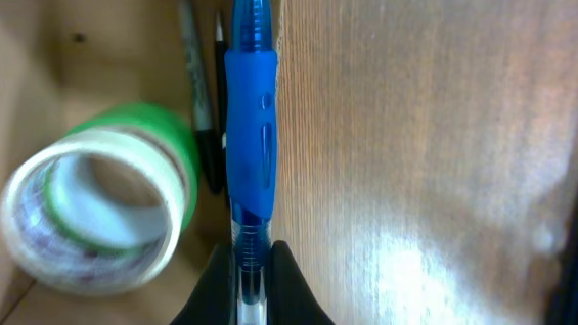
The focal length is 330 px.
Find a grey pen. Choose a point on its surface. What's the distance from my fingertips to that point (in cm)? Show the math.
Where the fingertips would meet: at (254, 259), depth ≈ 9.5 cm
Grey pen: at (208, 141), depth ≈ 23.4 cm
Ahead = object depth - fingertip depth = 23.4 - 9.5 = 13.9 cm
Right of the fingertips ≈ -3.4 cm
Down from the fingertips ≈ -3.4 cm
Straight-line distance = √(ahead² + right² + down²) = √(13.9² + (-3.4)² + (-3.4)²) = 14.7 cm
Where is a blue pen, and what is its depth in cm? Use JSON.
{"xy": [251, 57], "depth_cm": 8.3}
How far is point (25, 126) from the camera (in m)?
0.193
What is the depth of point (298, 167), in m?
0.257
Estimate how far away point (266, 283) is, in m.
0.086
